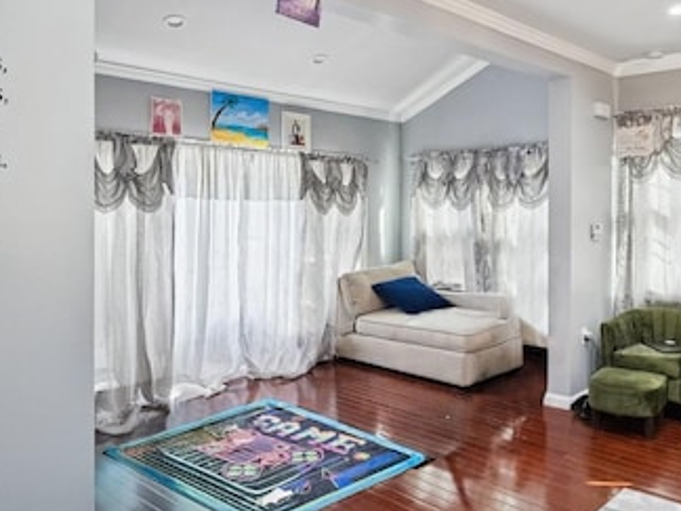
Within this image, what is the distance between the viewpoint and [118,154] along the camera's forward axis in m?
4.75

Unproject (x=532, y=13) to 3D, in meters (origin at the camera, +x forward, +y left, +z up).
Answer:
(3.26, -1.13, 1.43)

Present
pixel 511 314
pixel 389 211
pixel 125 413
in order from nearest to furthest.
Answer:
1. pixel 125 413
2. pixel 511 314
3. pixel 389 211

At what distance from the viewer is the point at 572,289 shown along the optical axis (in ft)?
13.2

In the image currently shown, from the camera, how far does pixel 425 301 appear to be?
5.65 metres

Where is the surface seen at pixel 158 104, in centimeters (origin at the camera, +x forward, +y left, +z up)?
(497, 134, 119)

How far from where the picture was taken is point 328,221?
5.91 meters

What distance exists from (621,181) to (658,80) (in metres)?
0.82

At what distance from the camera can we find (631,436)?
3494mm

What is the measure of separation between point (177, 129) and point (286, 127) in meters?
0.99

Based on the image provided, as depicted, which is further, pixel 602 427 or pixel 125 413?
pixel 125 413

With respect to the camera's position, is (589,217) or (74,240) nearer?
(74,240)

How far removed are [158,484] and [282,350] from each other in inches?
86.0

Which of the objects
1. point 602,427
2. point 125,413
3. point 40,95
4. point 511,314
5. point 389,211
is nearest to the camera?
point 40,95

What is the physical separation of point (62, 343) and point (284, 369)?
3495 mm

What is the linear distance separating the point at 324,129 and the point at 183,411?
2844 millimetres

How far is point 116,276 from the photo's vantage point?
4744mm

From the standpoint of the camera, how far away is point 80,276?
2127 mm

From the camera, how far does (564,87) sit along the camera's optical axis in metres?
3.95

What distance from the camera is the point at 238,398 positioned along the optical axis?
4.87m

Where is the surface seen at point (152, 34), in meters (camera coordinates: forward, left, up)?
(4.40, 1.24, 1.53)

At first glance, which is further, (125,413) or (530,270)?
(530,270)

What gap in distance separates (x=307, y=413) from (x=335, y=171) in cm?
247
